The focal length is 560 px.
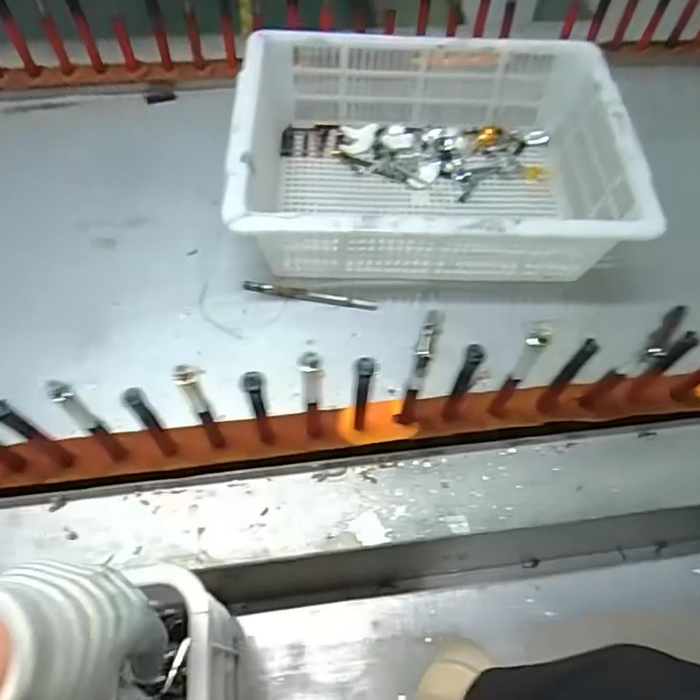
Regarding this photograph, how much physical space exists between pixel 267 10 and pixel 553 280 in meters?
0.600

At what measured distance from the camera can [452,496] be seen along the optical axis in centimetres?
60.7

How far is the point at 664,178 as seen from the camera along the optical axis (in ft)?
2.603

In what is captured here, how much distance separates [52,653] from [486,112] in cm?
87.0

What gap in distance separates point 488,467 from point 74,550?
0.440m

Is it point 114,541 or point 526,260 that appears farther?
point 526,260

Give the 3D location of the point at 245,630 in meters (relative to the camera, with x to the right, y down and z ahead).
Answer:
(-0.131, 0.351, 0.699)

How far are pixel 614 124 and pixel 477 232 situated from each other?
0.276 meters

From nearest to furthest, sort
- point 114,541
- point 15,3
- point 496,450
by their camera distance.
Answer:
point 114,541 < point 496,450 < point 15,3

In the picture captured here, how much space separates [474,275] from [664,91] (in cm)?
55.2

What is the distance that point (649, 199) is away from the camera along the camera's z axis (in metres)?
0.648

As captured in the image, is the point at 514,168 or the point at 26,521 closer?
the point at 26,521

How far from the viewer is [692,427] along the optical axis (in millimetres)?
653

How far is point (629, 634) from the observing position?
75.2 centimetres

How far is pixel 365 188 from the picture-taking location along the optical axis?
83.4 centimetres

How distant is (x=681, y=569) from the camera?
2.497ft

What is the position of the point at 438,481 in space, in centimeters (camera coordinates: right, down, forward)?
(9.7, 14.5, 61.5)

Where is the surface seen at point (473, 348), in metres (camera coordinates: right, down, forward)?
(0.112, -0.001, 0.508)

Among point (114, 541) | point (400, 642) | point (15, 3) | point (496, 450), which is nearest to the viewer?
point (114, 541)

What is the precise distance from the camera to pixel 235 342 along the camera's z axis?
27.67 inches

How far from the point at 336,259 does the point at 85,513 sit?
409mm

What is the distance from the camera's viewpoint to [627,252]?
79.9cm
